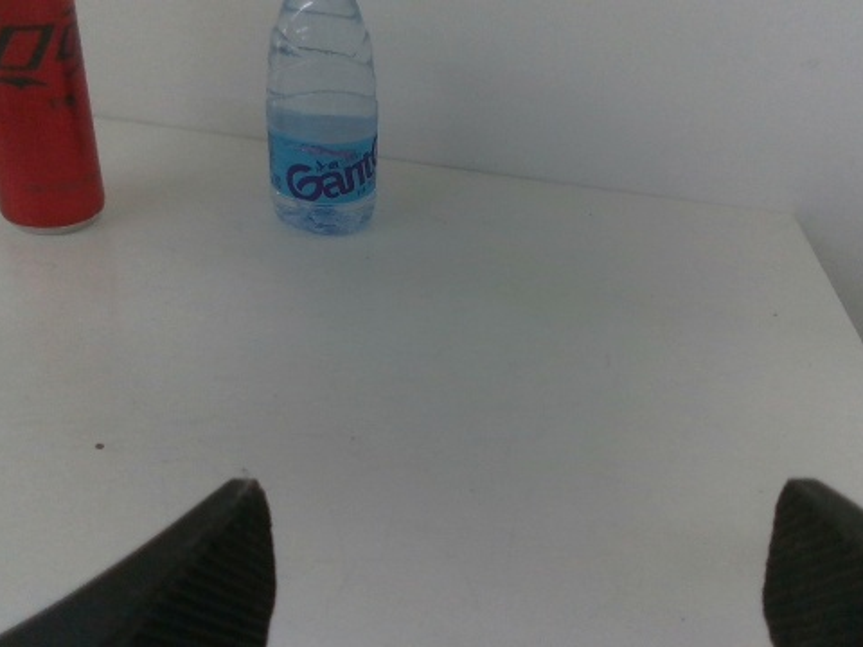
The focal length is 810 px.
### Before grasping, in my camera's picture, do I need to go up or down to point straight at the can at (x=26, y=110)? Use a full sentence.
To aim directly at the can at (x=26, y=110), the end effector must shift, in its own camera frame, up.

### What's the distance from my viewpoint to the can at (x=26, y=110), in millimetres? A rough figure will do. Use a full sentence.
The photo places the can at (x=26, y=110) at a depth of 428 mm.

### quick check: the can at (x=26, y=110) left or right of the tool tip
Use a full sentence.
Compared with the jaws, the can at (x=26, y=110) is off to the left.

